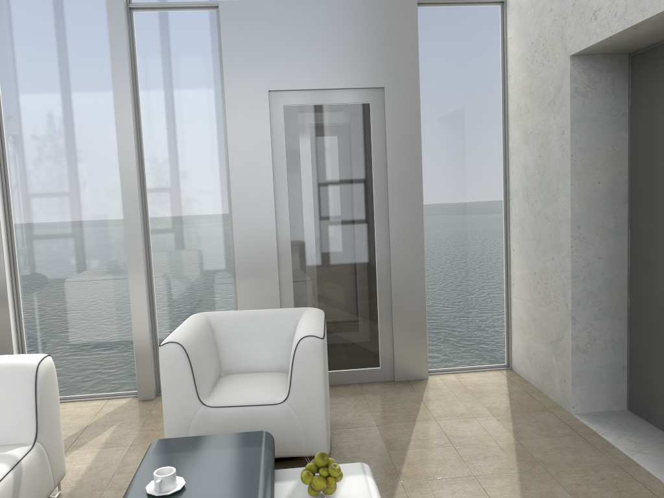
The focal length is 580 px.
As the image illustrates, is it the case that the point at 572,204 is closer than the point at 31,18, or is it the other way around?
the point at 572,204

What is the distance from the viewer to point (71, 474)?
9.74ft

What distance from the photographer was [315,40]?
3.92 m

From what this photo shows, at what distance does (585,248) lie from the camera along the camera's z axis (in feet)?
11.1

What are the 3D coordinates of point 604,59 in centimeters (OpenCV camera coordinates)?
(155, -108, 328)

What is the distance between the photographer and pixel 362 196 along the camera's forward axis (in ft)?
13.4

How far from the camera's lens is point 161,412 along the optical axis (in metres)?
3.78

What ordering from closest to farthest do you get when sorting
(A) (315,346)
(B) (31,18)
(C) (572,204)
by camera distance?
(A) (315,346)
(C) (572,204)
(B) (31,18)

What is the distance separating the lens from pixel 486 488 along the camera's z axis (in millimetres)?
2652

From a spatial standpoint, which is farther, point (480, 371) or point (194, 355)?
point (480, 371)

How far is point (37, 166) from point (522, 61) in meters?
3.38

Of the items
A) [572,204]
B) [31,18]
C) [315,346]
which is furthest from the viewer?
[31,18]

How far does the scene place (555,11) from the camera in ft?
11.1

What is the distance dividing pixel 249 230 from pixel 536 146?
1.99 m

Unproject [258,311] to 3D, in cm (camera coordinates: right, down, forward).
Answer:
(-44, 37, 341)

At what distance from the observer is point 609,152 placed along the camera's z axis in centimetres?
333

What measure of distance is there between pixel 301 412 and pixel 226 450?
608 millimetres

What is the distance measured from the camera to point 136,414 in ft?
12.4

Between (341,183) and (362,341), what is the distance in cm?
115

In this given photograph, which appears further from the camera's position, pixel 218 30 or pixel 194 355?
pixel 218 30

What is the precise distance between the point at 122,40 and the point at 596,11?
2.88 m

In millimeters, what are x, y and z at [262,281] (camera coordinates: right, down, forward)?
(-489, 225, 4034)

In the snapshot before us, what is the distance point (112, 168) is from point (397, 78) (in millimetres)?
2074
